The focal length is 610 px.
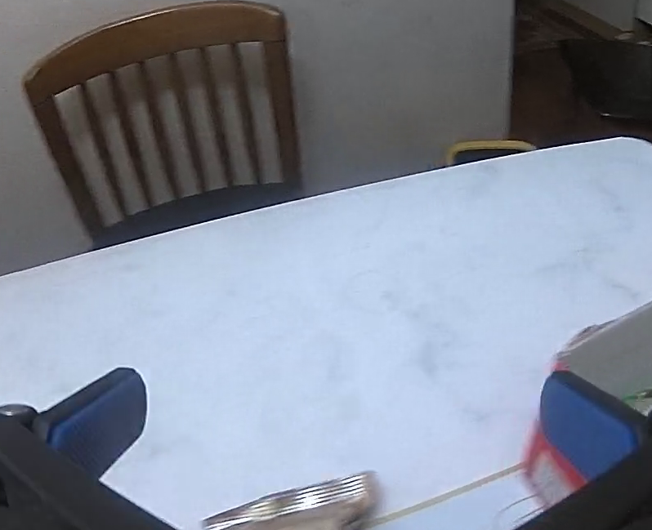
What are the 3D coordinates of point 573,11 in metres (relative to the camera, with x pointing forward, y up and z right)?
(2.617, 1.230, 1.206)

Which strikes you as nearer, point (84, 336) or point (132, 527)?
point (132, 527)

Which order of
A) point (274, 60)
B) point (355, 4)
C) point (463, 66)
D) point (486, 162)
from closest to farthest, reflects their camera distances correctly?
point (486, 162) < point (274, 60) < point (355, 4) < point (463, 66)

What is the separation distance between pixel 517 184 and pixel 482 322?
16.7cm

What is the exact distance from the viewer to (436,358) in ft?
1.30

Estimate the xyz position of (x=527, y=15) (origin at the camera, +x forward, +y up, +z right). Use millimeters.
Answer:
(2705, 1220, 986)

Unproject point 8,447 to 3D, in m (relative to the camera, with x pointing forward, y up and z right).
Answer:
(0.081, -0.028, -0.048)

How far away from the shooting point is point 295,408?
379mm

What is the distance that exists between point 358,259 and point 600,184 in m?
0.24

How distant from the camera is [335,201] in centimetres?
53.1

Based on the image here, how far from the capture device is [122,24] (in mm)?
894

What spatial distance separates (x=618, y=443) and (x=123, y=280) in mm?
443

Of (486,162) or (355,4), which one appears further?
(355,4)

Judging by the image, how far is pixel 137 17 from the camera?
2.957 ft

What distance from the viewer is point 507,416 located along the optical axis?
35.6cm

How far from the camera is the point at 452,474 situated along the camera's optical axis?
13.12 inches

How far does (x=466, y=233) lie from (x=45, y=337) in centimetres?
34.8

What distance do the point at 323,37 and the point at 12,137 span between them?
635mm

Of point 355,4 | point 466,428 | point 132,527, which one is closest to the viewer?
point 132,527

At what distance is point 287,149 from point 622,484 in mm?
1034

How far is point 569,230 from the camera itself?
471mm

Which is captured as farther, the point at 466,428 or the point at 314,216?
the point at 314,216

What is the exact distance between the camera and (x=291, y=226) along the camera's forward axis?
1.674 feet
